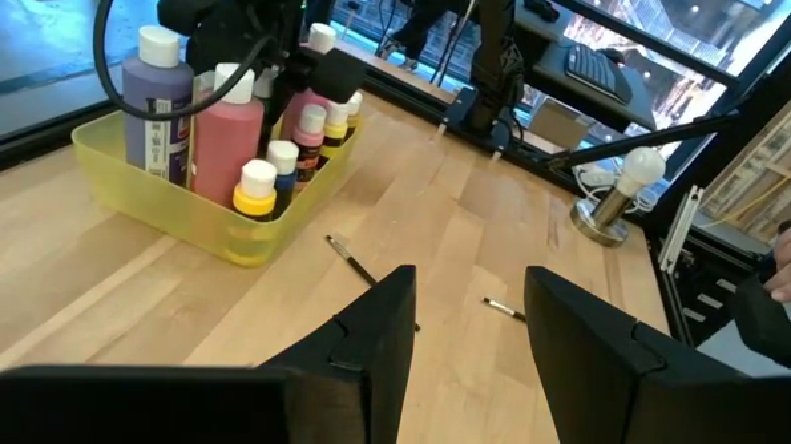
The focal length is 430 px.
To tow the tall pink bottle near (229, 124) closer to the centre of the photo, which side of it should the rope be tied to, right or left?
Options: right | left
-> right
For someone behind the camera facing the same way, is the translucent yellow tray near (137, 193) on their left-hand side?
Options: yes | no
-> yes
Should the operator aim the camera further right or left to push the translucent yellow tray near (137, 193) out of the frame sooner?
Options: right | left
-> right
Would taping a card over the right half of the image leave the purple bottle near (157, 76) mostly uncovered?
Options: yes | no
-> yes
